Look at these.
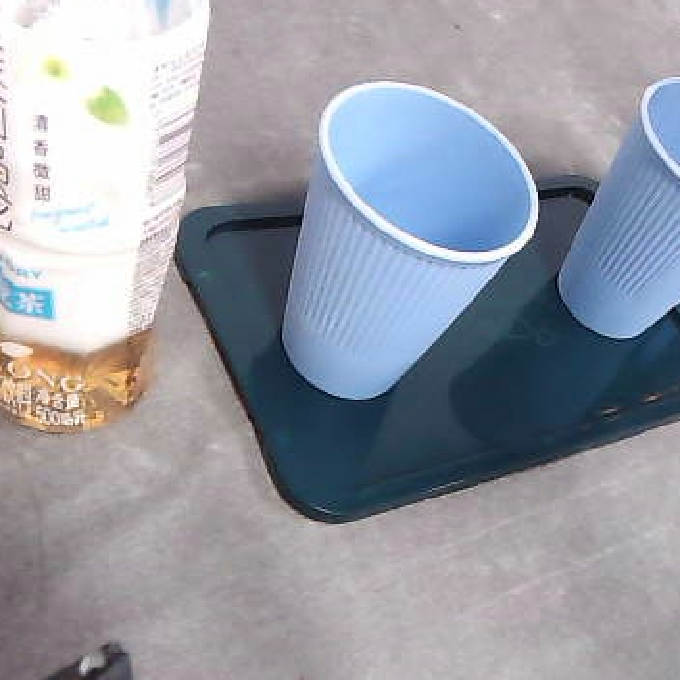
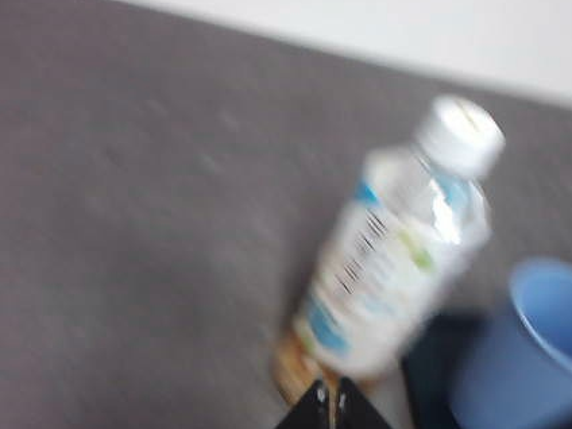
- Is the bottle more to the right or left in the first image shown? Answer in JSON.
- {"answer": "left"}
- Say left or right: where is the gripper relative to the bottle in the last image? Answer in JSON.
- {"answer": "left"}
